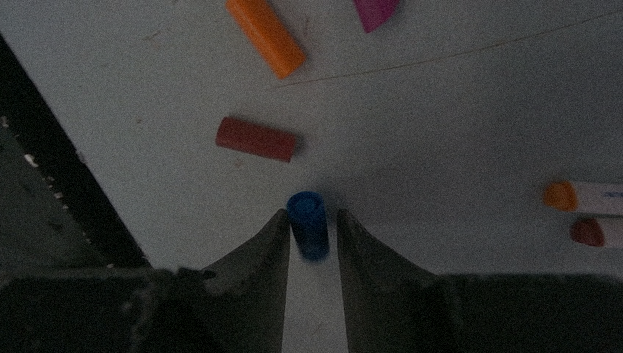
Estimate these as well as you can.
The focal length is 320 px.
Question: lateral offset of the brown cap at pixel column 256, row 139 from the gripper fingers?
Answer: 1 inch left

